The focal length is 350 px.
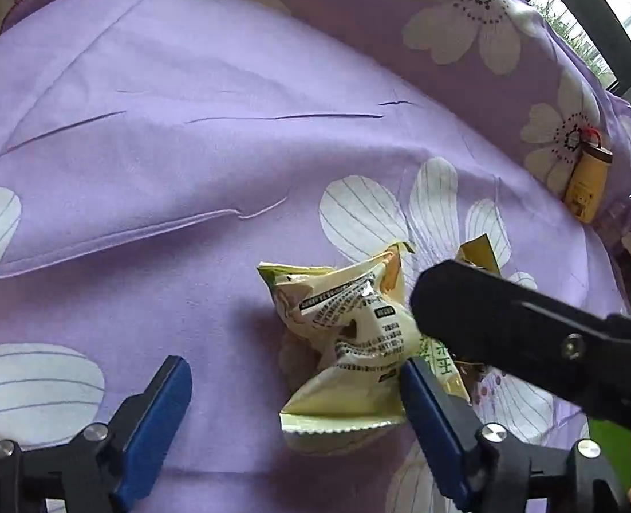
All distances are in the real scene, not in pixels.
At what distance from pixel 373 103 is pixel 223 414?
256 millimetres

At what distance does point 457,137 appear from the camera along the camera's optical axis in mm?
332

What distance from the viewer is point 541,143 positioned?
0.46m

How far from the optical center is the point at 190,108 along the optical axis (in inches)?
6.34

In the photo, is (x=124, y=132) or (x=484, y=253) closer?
(x=124, y=132)

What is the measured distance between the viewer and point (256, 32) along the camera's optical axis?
9.67 inches

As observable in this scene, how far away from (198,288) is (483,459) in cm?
11.1

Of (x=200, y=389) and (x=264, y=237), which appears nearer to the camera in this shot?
(x=200, y=389)

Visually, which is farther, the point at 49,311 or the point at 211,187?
the point at 211,187

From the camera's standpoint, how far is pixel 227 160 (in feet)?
0.50

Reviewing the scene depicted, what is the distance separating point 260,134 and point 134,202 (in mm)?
77

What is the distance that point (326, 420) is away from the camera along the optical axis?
4.15 inches

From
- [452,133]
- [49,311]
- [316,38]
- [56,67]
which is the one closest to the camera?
[49,311]

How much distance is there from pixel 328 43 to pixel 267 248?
257 mm

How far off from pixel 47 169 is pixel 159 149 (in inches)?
2.00

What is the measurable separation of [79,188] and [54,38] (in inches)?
5.27

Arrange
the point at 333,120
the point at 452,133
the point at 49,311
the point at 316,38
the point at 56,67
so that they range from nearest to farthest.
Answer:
1. the point at 49,311
2. the point at 56,67
3. the point at 333,120
4. the point at 316,38
5. the point at 452,133

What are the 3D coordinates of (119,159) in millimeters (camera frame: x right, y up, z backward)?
(-81, 42, -127)

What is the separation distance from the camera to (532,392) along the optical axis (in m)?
0.20

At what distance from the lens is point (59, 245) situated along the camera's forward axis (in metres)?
0.10

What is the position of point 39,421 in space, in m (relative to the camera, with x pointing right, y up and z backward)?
(-0.087, -0.051, -0.076)

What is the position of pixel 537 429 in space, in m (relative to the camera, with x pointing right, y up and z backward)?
(0.156, -0.117, -0.187)

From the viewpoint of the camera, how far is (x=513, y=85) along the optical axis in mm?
397
